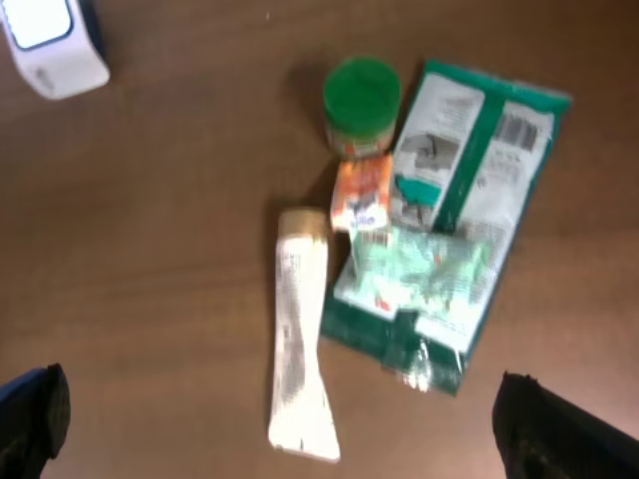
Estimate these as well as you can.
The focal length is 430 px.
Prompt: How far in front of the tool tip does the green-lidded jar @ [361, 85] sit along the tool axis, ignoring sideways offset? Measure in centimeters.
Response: About 32.6 centimeters

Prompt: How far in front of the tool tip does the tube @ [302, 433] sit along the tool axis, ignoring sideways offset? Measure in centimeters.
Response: About 21.3 centimeters

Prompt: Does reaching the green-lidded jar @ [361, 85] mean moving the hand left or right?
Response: Right

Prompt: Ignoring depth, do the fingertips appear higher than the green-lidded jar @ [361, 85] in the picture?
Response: No

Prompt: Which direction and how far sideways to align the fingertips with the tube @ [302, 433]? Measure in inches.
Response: Right 1.1 inches

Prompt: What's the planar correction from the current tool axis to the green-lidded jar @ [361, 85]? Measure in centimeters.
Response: Right 7.7 centimeters, up 3.6 centimeters

